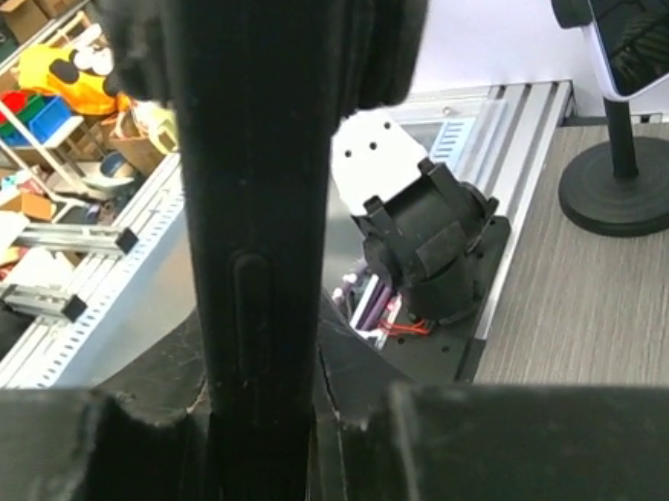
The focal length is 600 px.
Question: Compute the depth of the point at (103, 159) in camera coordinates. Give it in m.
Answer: 2.672 m

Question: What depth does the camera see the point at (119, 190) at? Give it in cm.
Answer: 249.1 cm

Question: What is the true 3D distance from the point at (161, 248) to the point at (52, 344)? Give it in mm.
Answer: 179 mm

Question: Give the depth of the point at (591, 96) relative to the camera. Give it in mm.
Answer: 675 mm

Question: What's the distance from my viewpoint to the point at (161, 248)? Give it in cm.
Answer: 77.1 cm

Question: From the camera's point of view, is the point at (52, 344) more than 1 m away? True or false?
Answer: false

